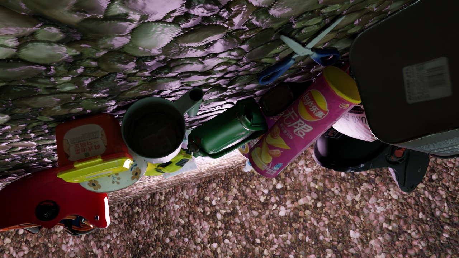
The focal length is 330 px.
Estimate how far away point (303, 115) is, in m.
0.500
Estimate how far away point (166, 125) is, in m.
0.441
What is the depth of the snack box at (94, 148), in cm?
45.4
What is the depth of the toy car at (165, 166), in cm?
58.3
